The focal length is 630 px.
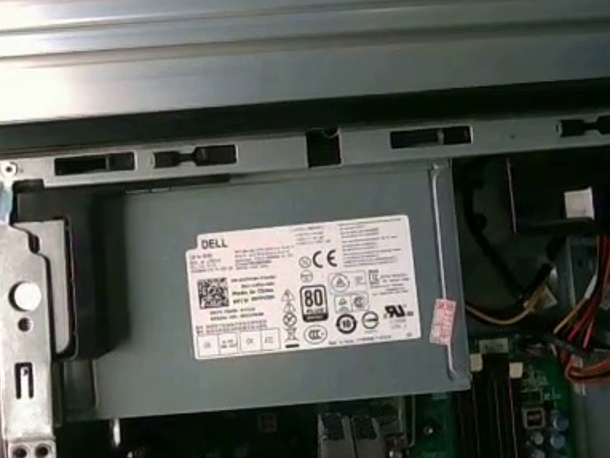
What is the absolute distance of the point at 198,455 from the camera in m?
0.354

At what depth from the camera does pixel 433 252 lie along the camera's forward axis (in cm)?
22.0

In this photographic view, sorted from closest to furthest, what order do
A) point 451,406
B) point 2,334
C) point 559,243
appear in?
point 2,334, point 559,243, point 451,406

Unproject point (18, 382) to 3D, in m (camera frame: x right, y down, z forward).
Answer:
(-0.091, 0.049, 0.200)

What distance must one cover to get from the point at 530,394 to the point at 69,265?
0.269 m

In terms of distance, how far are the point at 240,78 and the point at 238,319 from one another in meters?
0.197

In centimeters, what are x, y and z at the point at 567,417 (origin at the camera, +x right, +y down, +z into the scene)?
(14.8, 10.6, 36.5)

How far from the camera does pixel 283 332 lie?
0.715 ft

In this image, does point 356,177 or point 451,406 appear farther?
point 451,406

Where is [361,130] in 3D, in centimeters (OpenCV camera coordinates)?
(1.9, -3.3, 20.9)

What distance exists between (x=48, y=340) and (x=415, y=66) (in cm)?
26.5

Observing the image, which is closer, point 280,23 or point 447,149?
point 447,149

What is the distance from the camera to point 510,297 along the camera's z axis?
14.48 inches

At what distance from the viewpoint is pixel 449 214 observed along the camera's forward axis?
0.721 ft

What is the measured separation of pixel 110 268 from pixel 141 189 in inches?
1.15

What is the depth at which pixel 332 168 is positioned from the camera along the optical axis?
0.214 meters

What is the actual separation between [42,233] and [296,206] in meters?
0.084

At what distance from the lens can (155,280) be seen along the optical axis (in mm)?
216

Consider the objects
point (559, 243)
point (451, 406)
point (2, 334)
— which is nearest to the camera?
point (2, 334)

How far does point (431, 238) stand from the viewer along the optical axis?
0.720 feet

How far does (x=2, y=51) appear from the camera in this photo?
368 millimetres

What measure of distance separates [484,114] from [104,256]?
137 millimetres

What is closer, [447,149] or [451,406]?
[447,149]
